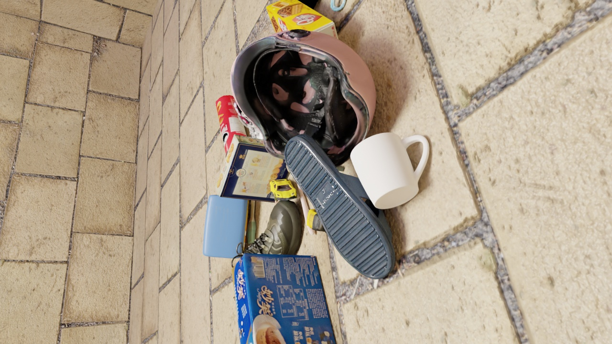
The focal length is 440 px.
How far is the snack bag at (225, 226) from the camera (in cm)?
116.4
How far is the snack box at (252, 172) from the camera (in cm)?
98.2
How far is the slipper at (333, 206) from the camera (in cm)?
70.5
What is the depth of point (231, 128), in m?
1.224
